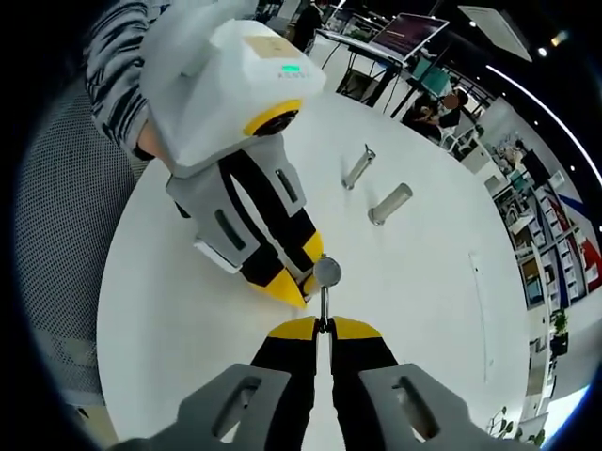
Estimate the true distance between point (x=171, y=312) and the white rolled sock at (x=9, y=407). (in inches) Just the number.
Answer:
no white rolled sock visible
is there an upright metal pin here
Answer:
yes
